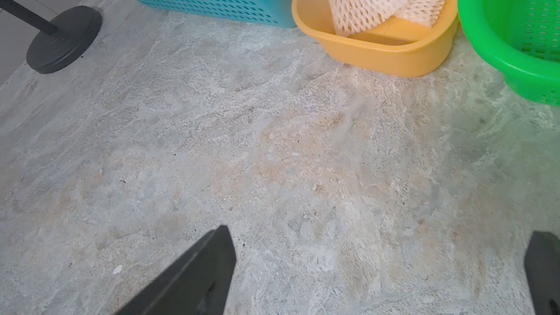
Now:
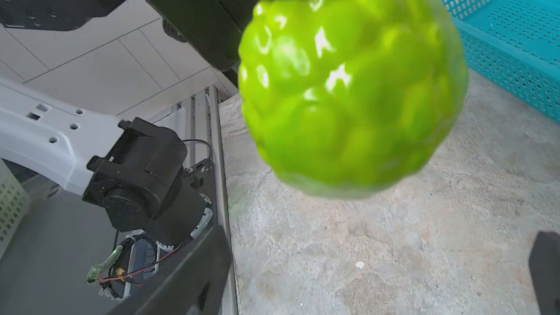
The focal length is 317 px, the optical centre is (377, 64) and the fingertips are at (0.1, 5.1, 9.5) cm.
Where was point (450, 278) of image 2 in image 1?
[206, 214]
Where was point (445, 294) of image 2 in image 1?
[203, 230]
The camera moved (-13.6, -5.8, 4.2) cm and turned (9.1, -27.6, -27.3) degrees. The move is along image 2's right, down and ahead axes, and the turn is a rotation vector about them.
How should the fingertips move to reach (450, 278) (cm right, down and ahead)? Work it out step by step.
Same point in image 1: (206, 214)
Lens distortion: small
Corrected for the turn = (206, 214) rotated by (-9.1, 27.6, 27.3) degrees = (309, 193)
Shift in x = 309 − 450 = -141 px
Pixels from centre = 309 − 377 = -68 px
Depth = (focal length × move right − pixels from centre × move ahead) ÷ shift = (317 × (-13.6) − (-68) × 4.2) ÷ (-141) = (-4311.2 − (-285.6)) ÷ (-141) = -4025.6 ÷ (-141) = 28.6 cm
Right of the camera ≈ 6.6 cm
Down from the camera ≈ 18.1 cm
From the fingertips = (right, down, depth) − fingertips = (6.6, 18.1, 28.6) − (0.1, 5.1, 9.5) = (6.5, 13.0, 19.1) cm
Is that point where the fingertips would close? no
